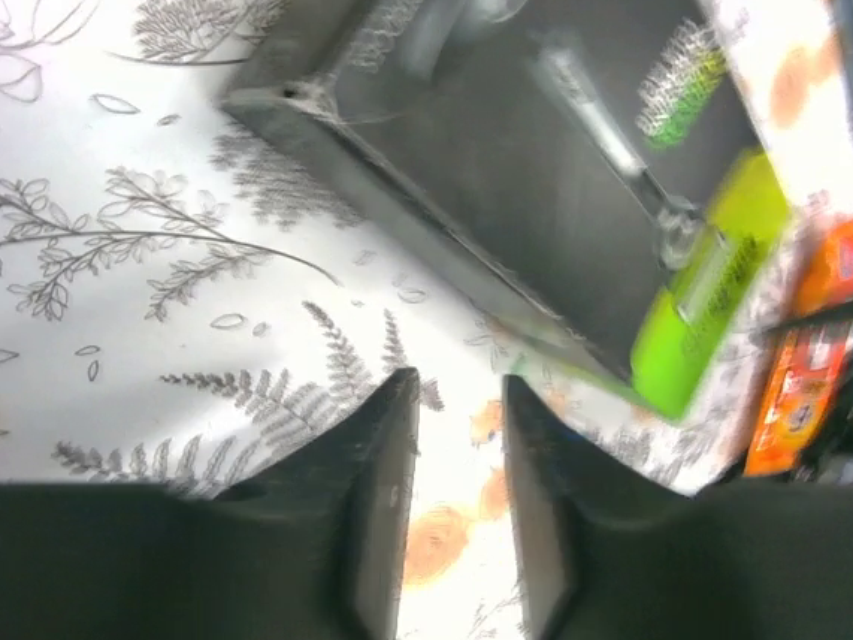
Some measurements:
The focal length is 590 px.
Taking rightward in the camera view as positive, is the sideways position of the orange packet at x=841, y=271 minus that of the gripper positive or negative? Answer: Positive
Cutting the print down the middle and keeping only the right piece, would you still have most of the orange packet at x=841, y=271? Answer: Yes
